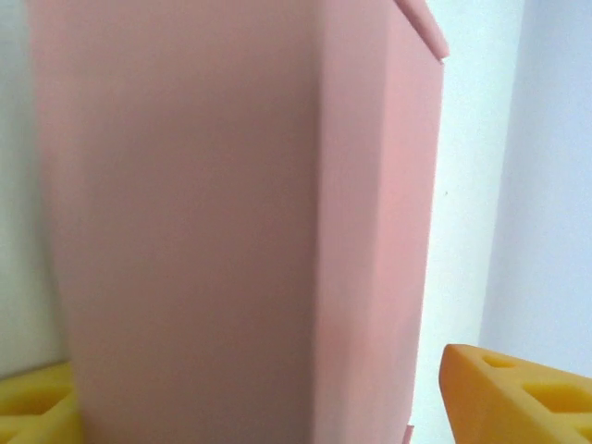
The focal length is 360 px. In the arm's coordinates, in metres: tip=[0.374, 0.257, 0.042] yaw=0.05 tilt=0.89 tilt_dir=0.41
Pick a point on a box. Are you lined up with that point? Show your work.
Box: pixel (231, 222)
Where the gripper would land if it went straight down: (228, 324)
Error right in the picture ≈ -0.034 m
Error up in the picture ≈ 0.043 m
Picture right, in the arm's axes = (cos(yaw), sin(yaw)) = (cos(0.05), sin(0.05)) = (0.999, 0.050)
Picture up, in the arm's axes = (-sin(yaw), cos(yaw)) = (-0.050, 0.999)
Move = error right × picture right + error up × picture up = -0.034 × (0.999, 0.050) + 0.043 × (-0.050, 0.999) = (-0.036, 0.041) m
Goal = tip + move = (0.374, 0.257) + (-0.036, 0.041) = (0.338, 0.298) m
Length of the move = √((-0.036)² + 0.041²) = 0.055 m
Lined up (within 0.02 m)? 0.055 ≥ 0.02, so no
